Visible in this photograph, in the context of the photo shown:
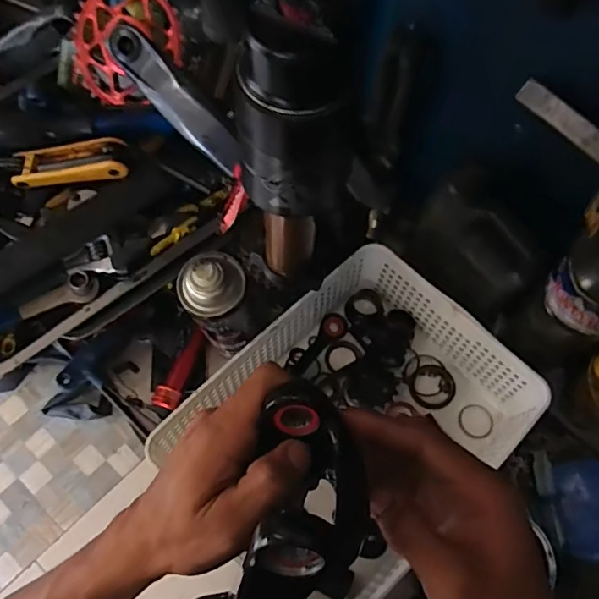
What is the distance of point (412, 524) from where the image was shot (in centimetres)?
25.5

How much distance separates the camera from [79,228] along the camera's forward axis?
57.3cm

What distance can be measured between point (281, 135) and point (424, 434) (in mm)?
162

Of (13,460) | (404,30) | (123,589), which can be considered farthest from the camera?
(13,460)

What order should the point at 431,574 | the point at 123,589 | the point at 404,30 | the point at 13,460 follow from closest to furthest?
the point at 431,574 → the point at 123,589 → the point at 404,30 → the point at 13,460

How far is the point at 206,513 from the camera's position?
0.826ft

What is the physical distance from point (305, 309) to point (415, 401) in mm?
158

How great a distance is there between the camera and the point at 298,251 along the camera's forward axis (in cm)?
35.4

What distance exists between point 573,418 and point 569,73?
0.38 meters

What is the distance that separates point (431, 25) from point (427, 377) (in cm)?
33.3

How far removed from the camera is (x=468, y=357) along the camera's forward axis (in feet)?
1.90

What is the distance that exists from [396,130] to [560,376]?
0.33m

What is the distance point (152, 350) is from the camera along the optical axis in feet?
2.04

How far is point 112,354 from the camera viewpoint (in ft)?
1.99

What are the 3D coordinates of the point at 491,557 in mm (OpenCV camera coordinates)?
(96, 129, 251)

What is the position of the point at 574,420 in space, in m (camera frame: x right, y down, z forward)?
(0.319, 0.146, 0.616)

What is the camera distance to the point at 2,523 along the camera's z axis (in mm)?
1323

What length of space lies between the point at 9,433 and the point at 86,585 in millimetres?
1324

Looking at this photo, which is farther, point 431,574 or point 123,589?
point 123,589

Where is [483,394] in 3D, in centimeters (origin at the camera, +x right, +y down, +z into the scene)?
(20.3, 11.0, 58.6)

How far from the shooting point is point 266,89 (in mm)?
240

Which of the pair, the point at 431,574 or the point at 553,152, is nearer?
the point at 431,574
